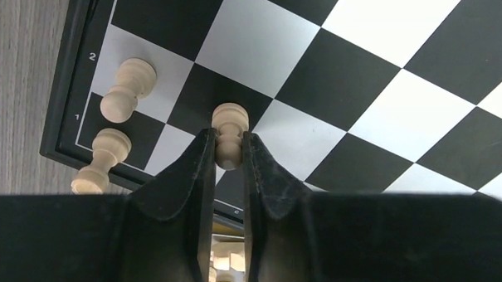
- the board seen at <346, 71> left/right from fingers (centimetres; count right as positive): 5
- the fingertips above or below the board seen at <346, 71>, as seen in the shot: below
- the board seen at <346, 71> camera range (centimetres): 14
